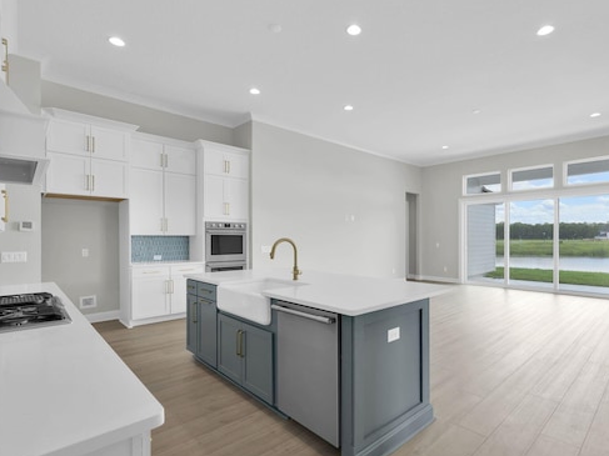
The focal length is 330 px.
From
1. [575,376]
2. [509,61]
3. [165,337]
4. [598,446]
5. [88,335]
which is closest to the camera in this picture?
[88,335]

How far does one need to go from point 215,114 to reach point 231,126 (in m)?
0.51

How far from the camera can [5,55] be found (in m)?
2.31

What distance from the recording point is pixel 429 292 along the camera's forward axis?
1.98 m

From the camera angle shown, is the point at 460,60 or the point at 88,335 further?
the point at 460,60

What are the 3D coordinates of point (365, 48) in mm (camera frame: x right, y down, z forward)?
(665, -1894, 3458)

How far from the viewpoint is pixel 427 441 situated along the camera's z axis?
1921 millimetres

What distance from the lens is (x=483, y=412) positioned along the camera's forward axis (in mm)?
2185

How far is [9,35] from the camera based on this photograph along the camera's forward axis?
3159 millimetres

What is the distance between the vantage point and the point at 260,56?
149 inches

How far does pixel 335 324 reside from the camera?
177 cm

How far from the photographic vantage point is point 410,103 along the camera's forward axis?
4.82 metres

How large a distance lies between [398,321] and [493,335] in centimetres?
268

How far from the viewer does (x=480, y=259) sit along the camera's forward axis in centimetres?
771

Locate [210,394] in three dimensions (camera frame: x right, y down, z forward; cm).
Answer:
(-71, 131, 270)

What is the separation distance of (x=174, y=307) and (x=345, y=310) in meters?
3.94

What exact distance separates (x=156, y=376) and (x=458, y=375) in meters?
2.66

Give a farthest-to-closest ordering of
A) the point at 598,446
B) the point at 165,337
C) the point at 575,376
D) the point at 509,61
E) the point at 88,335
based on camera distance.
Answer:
the point at 165,337 > the point at 509,61 > the point at 575,376 > the point at 598,446 > the point at 88,335

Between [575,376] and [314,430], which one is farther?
[575,376]

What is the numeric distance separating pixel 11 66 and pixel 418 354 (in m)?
4.97

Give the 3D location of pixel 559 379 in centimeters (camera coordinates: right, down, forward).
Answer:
(221, 131, 261)

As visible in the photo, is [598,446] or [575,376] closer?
[598,446]

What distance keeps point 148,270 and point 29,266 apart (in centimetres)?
117
